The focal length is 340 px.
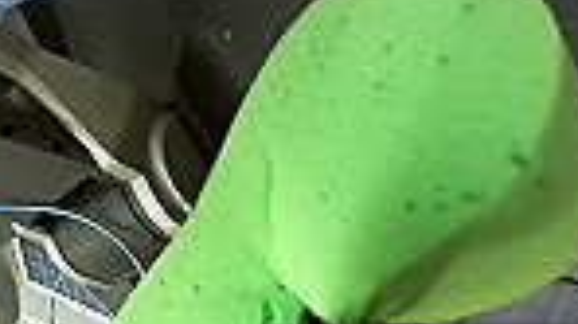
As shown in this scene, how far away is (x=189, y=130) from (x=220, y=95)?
0.040 meters

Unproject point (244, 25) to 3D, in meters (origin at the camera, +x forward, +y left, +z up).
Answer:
(0.272, 0.036, 0.110)

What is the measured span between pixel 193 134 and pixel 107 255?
0.418 ft

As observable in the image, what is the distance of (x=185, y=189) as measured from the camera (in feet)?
0.804

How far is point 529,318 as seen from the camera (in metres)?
0.595

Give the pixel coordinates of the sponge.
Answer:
(388, 150)

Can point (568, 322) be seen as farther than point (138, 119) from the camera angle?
Yes

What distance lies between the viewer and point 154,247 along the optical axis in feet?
0.832

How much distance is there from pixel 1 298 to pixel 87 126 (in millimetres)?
455

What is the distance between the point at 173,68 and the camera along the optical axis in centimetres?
32.0

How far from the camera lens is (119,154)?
0.741ft

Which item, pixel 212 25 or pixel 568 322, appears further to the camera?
pixel 568 322

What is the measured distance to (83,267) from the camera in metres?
0.295

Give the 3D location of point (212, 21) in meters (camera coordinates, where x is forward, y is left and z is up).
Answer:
(0.283, 0.065, 0.119)

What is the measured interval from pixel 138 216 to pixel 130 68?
18.6 centimetres

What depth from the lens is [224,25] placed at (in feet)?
0.918

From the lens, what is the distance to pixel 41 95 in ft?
0.703

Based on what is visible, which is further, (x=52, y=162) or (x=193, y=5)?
(x=193, y=5)
